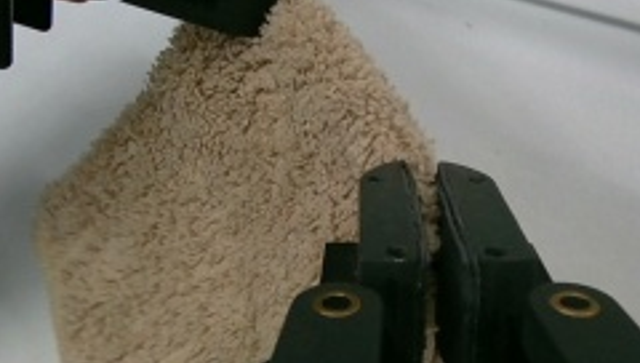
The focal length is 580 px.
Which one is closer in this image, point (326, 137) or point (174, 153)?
point (326, 137)

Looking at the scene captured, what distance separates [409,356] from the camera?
0.253 ft

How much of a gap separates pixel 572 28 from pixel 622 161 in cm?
5.5

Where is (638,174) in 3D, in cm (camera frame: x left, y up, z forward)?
(-8.4, 0.2, 14.5)

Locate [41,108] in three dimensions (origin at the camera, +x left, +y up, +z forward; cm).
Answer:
(13.2, 3.5, 28.8)

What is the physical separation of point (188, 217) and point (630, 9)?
0.15 meters

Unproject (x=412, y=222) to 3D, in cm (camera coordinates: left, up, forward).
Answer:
(-1.4, -0.6, 8.7)

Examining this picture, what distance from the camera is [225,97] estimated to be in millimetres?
170

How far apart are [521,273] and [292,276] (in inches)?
3.01

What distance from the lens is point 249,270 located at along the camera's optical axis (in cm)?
15.7

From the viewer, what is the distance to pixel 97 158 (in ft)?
0.68

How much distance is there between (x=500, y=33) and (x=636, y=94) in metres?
0.05

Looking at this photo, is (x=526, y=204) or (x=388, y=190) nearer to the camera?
(x=388, y=190)

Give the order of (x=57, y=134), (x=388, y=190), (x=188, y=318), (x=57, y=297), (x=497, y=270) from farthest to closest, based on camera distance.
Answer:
(x=57, y=134) > (x=57, y=297) > (x=188, y=318) > (x=388, y=190) > (x=497, y=270)

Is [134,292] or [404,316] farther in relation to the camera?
[134,292]

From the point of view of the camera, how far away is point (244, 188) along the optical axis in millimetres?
165

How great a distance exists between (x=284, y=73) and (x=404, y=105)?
4.1 cm

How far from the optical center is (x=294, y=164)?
14.9 centimetres

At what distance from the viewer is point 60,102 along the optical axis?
0.932 feet

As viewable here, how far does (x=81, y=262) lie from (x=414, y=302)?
0.15m

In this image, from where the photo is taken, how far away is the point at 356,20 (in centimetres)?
22.9

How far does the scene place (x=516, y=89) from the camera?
177mm

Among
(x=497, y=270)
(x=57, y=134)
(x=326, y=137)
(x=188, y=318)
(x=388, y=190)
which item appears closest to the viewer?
(x=497, y=270)
